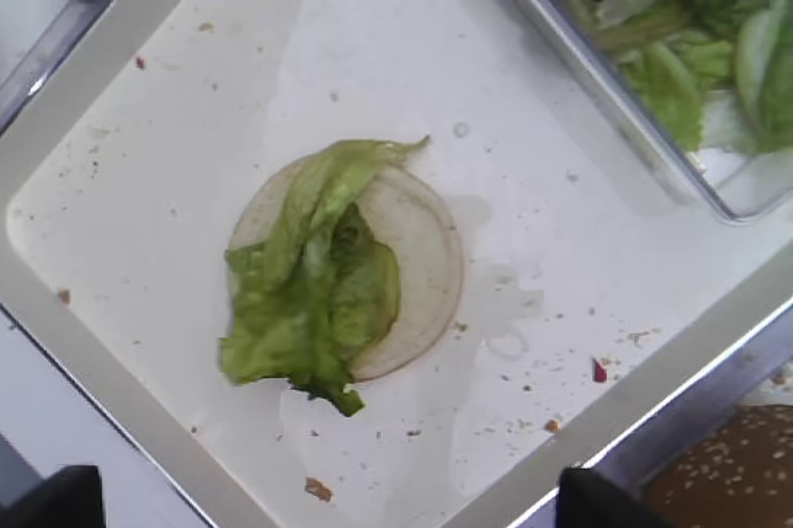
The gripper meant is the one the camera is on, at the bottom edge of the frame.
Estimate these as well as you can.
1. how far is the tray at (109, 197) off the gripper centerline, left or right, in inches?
3.7 inches to the left
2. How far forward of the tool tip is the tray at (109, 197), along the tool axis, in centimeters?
20.7 centimeters
